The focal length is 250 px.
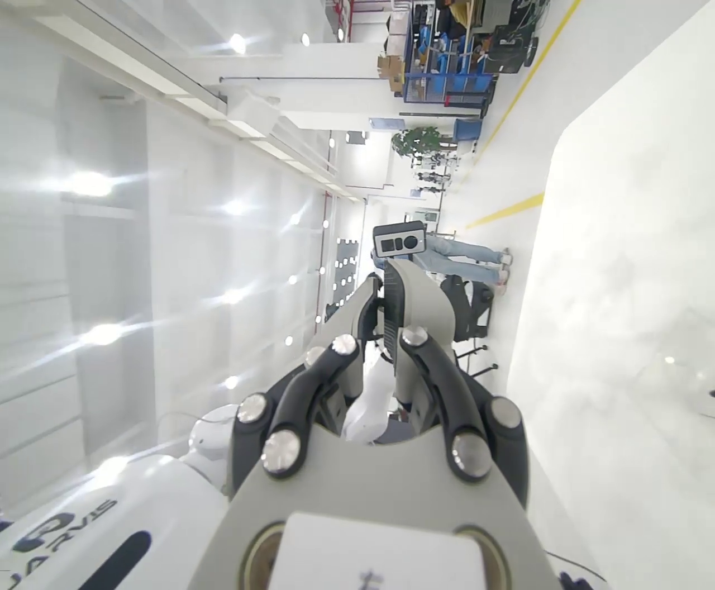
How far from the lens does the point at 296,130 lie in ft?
20.322

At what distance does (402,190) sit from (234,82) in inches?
179.31

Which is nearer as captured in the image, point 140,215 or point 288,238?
point 140,215

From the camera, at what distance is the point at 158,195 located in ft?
13.592

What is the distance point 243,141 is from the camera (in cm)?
538.2

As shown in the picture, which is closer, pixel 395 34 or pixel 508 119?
pixel 508 119

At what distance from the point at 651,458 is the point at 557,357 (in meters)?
0.169

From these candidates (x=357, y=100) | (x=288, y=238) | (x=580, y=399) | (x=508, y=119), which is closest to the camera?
(x=580, y=399)

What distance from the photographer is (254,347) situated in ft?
19.950

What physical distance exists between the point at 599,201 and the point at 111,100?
5.816m

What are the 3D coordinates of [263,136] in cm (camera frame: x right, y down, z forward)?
(-239.6, -289.5, 512.7)

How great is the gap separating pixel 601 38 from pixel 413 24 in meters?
3.647

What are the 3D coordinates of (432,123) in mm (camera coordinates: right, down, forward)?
(1092, -3122, 5060)

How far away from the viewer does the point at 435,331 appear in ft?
0.321

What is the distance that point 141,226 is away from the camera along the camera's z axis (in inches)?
156.91

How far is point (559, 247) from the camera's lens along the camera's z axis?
0.437 metres

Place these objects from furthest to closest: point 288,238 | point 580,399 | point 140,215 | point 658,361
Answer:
point 288,238
point 140,215
point 580,399
point 658,361

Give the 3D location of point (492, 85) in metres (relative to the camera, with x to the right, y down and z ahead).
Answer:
(1.867, -3.130, 4.077)

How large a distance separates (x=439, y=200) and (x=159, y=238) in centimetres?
638.2

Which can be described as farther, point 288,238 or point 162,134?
point 288,238

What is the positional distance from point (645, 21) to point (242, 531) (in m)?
2.228

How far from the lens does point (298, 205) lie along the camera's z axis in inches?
271.09

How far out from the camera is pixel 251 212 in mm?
5659
